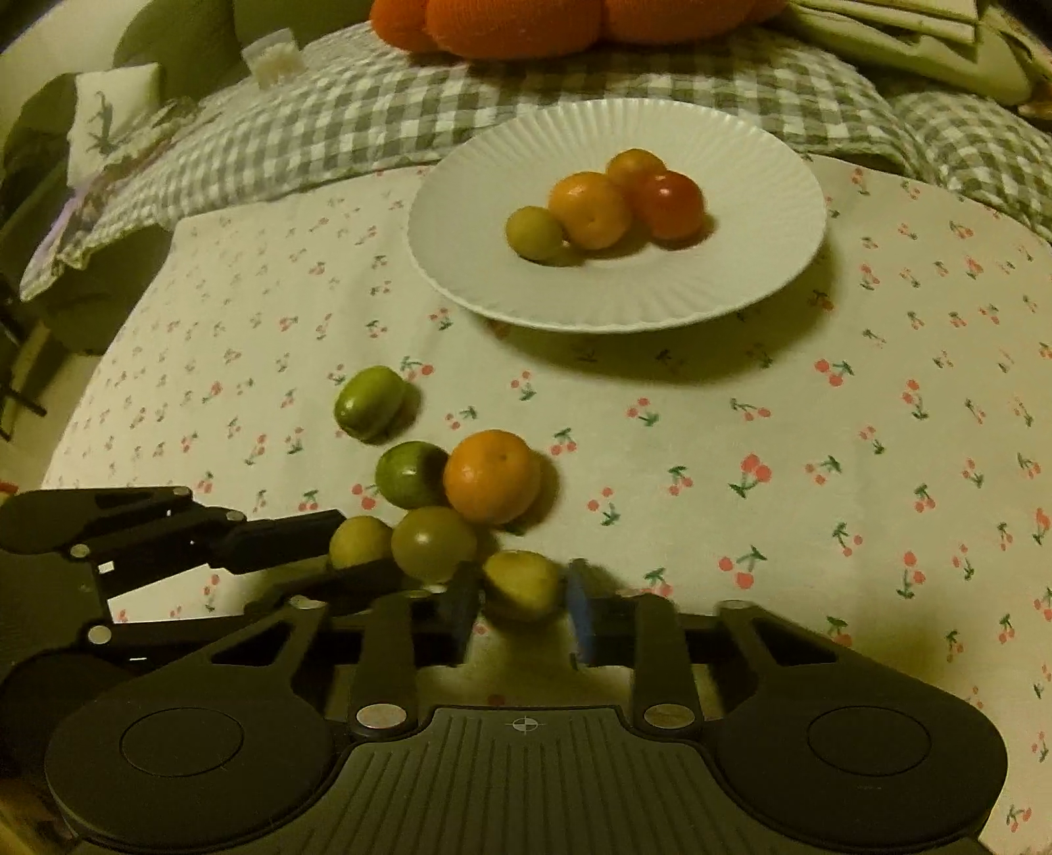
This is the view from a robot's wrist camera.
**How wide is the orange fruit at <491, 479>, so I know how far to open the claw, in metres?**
Looks like 0.035 m.

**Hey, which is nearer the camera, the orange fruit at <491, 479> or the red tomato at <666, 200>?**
I'd say the orange fruit.

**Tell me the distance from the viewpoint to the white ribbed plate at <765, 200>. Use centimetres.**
I'd say 20.5 cm.

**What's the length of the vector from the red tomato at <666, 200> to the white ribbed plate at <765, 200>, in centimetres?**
5.6 cm or so.

